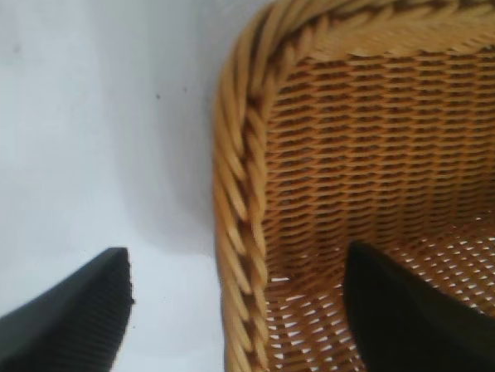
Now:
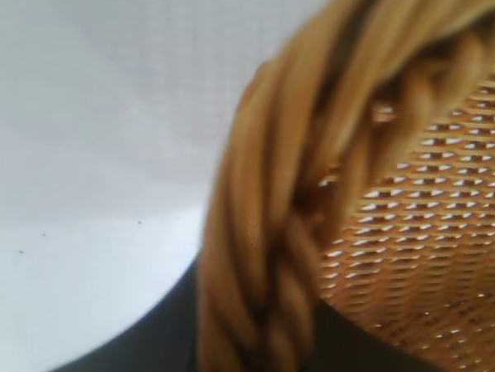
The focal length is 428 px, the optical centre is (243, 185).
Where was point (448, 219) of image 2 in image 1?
out of view
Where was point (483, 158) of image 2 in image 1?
out of view
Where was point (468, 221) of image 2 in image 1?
out of view
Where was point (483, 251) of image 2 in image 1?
out of view
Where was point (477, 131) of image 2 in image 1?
out of view
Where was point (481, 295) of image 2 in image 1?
out of view
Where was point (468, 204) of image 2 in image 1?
out of view
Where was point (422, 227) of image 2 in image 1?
out of view
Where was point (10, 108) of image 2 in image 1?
out of view
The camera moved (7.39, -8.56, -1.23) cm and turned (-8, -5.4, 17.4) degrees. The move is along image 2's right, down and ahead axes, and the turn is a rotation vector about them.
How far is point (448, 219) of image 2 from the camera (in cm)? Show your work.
Same point in image 1: out of view, so can't triangulate
Estimated depth ≈ 20.5 cm
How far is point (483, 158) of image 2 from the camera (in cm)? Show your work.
Same point in image 1: out of view, so can't triangulate
Estimated depth ≈ 19.3 cm
